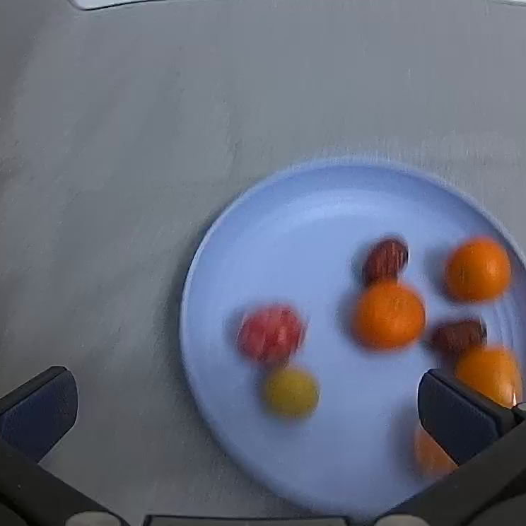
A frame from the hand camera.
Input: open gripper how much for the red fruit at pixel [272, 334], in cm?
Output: roughly 3.0 centimetres
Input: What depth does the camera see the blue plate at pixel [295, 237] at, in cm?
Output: Approximately 29.4 centimetres.
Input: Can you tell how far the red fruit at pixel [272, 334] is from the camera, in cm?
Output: That's 24.9 centimetres.
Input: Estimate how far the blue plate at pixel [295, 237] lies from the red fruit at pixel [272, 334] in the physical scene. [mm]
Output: I get 66 millimetres.
